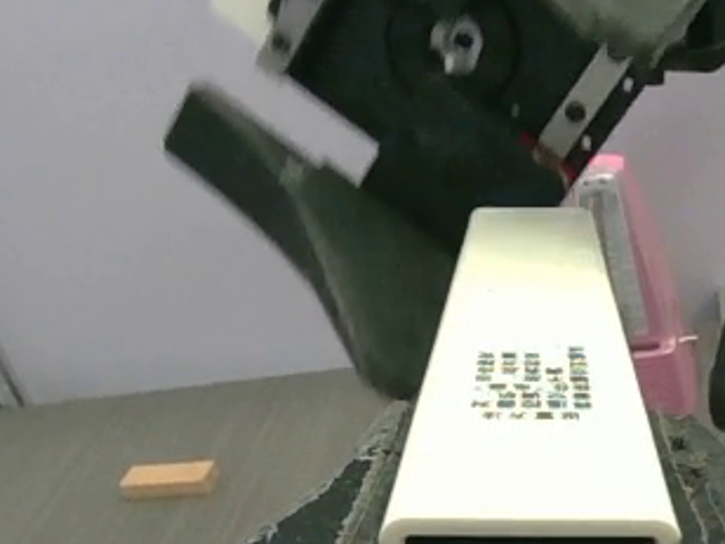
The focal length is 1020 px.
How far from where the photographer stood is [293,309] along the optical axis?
99.6 centimetres

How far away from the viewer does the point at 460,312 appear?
0.526 feet

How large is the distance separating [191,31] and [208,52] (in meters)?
0.021

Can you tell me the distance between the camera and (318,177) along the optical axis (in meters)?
0.279

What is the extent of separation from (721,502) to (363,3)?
0.724 feet

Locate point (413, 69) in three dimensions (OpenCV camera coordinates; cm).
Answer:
(1.5, -5.7, 29.1)

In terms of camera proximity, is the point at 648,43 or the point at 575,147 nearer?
the point at 648,43

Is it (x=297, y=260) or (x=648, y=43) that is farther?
(x=297, y=260)

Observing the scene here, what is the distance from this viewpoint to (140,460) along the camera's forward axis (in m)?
0.923

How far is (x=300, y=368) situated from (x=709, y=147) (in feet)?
1.436

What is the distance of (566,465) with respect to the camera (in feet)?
0.338

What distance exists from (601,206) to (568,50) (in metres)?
0.438

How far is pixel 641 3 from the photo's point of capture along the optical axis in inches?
7.54

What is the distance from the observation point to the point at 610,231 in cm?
70.2

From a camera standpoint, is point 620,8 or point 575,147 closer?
point 620,8

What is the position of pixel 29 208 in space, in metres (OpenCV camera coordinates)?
(-0.296, -0.057, 1.014)

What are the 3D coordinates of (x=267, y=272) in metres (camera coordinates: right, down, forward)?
(-0.083, 0.001, 0.984)

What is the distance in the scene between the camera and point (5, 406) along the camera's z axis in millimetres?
1109

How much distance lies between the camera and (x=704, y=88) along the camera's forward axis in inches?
31.51

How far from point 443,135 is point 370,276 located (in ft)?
0.167

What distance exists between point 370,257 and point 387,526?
0.164 meters
